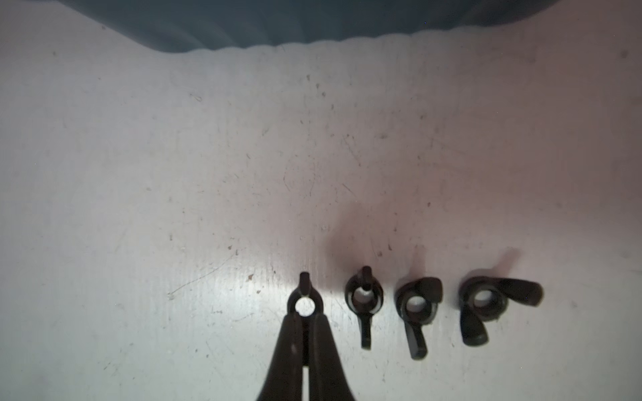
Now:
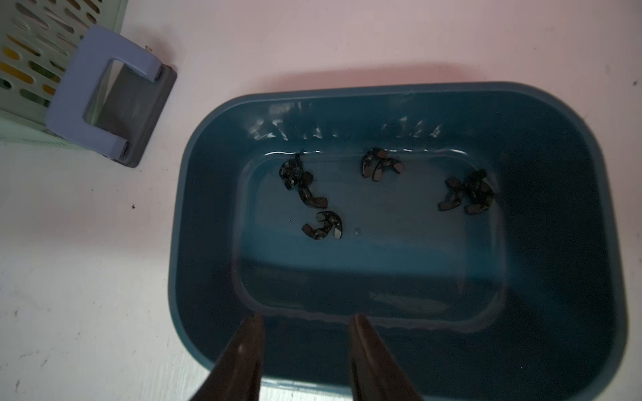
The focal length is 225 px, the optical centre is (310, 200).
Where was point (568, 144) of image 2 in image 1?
out of view
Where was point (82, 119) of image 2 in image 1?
out of view
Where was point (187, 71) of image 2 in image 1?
out of view
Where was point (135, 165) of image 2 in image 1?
out of view
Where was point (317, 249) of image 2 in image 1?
out of view
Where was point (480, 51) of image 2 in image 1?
out of view
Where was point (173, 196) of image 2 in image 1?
out of view
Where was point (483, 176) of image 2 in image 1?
out of view
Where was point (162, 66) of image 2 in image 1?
out of view
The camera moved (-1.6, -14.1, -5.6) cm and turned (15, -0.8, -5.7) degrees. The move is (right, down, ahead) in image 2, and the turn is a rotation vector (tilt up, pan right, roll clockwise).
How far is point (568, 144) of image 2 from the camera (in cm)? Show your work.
Same point in image 1: out of view, so can't triangulate
Depth ≈ 12.7 cm
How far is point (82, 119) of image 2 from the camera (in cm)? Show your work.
Same point in image 1: out of view, so can't triangulate
Depth ≈ 20.4 cm
